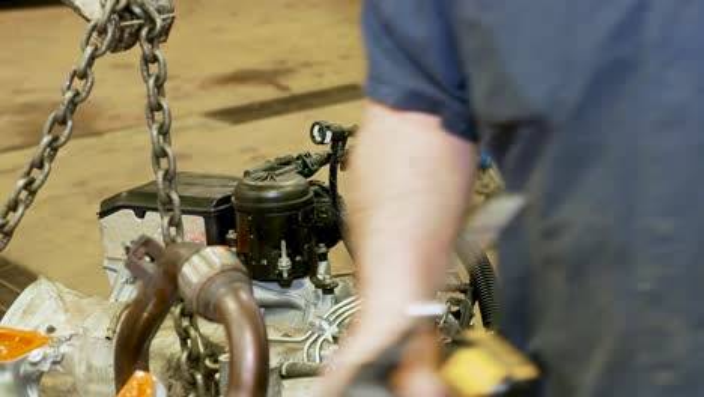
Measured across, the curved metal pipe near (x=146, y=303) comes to 4 centimeters.
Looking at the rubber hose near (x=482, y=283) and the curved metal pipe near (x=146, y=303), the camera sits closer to the curved metal pipe.
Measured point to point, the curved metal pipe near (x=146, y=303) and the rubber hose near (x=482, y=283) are 104 centimeters apart.
